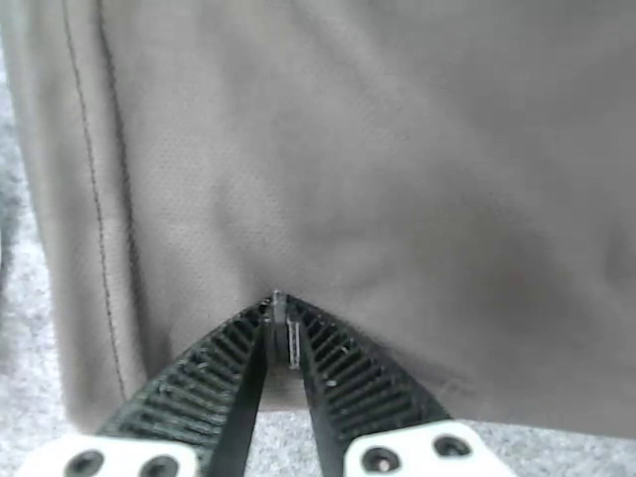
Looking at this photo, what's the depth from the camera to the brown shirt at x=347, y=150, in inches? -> ~5.2 in
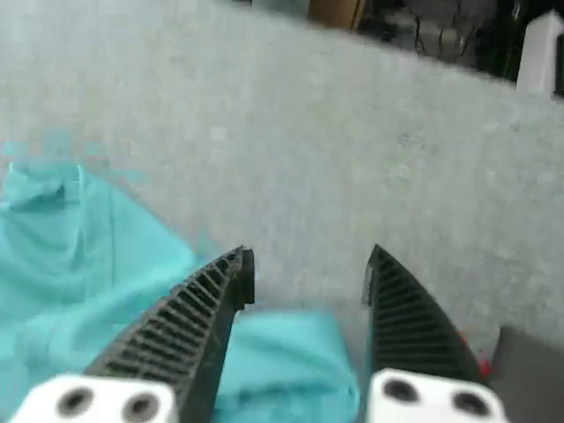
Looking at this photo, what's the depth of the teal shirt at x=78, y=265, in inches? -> ~10.3 in
